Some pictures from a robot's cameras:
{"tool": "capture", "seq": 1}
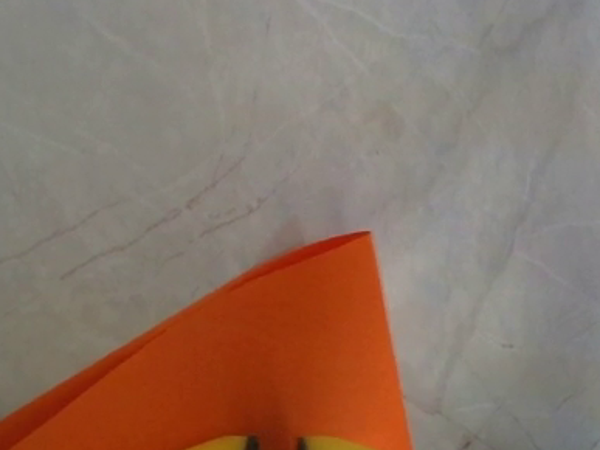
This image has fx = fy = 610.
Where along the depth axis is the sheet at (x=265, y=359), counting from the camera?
Estimated at 9.0 cm.

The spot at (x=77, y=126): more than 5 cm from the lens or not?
yes

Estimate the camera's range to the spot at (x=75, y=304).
It's roughly 7.2 cm from the lens.

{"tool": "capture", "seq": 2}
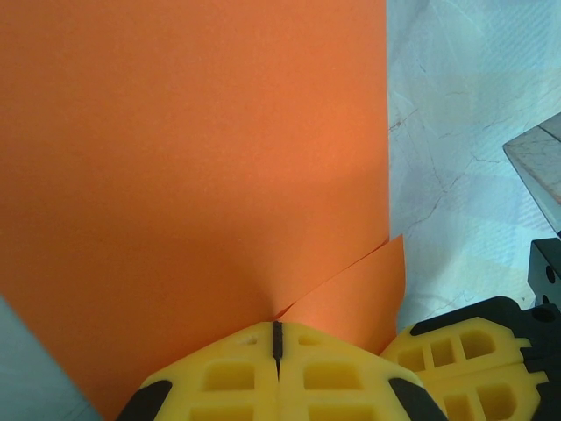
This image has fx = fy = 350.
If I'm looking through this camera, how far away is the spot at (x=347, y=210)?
It's 10.6 cm away.

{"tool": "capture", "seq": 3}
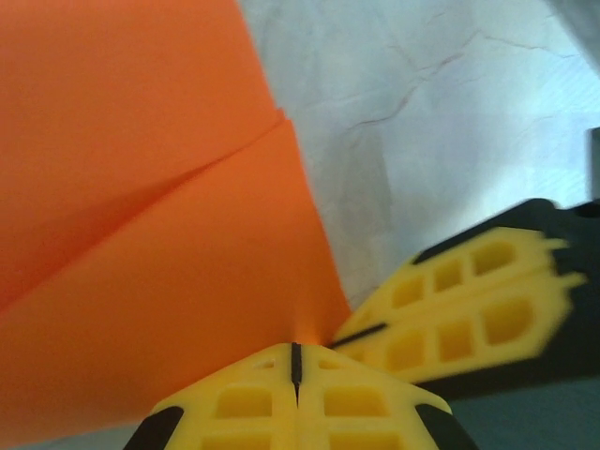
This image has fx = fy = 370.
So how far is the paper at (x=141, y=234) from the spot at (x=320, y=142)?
Somewhere around 4.8 cm.

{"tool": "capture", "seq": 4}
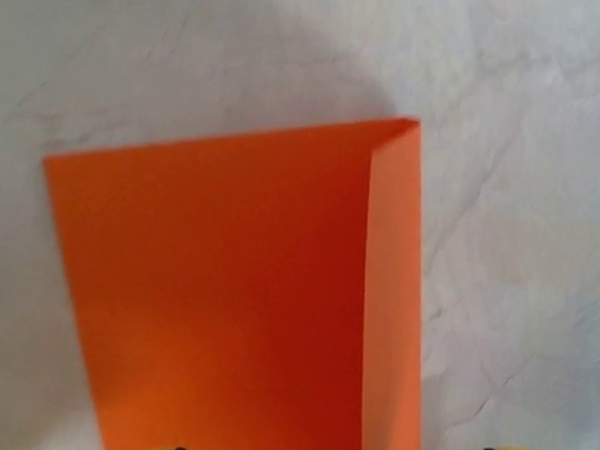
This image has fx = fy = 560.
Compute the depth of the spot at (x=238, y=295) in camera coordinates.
I'd say 11.6 cm.

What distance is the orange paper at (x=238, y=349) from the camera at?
Roughly 11.7 cm from the viewpoint.

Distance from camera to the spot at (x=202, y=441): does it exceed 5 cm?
yes

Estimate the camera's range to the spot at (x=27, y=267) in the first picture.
Close to 6.7 cm.

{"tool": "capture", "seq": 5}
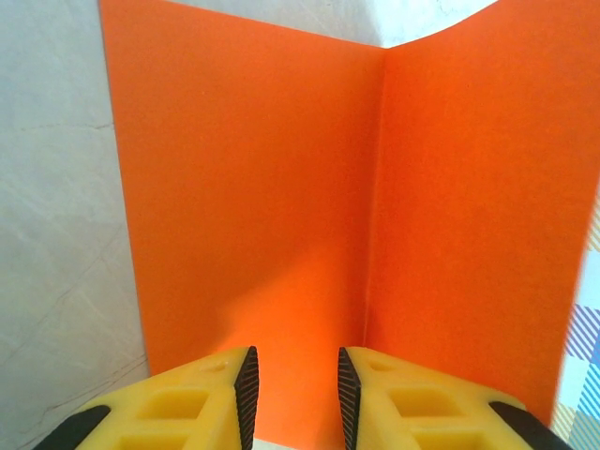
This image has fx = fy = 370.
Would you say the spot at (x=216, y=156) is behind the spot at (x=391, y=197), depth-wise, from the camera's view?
no

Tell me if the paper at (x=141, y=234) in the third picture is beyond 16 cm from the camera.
no

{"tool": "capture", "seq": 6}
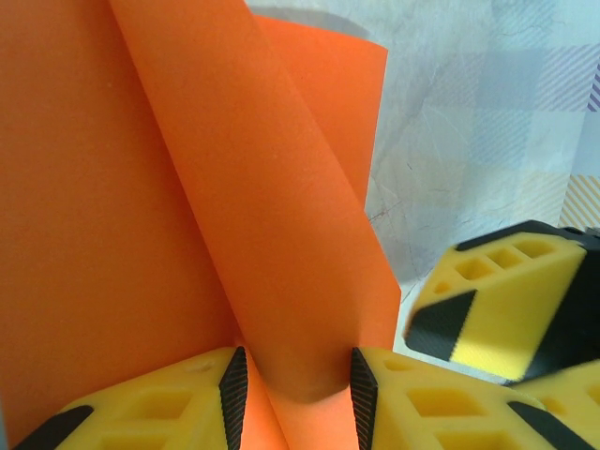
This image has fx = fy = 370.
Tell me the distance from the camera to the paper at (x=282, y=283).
That's 8.0 cm.

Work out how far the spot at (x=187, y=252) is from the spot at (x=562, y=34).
Somewhere around 33.5 cm.

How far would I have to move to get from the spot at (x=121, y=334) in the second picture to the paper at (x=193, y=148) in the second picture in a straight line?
It's about 3.8 cm.

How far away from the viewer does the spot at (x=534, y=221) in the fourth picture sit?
22.0 cm.

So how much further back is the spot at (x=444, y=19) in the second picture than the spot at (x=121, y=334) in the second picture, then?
Roughly 6.1 cm.

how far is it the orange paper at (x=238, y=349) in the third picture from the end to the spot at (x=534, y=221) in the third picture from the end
Roughly 15.1 cm in a straight line.

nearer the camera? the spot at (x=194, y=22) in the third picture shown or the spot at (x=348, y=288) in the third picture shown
the spot at (x=194, y=22) in the third picture shown

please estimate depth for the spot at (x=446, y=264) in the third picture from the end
Looks like 18.0 cm.

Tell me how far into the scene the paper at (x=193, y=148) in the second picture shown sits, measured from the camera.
Maybe 6.7 cm.

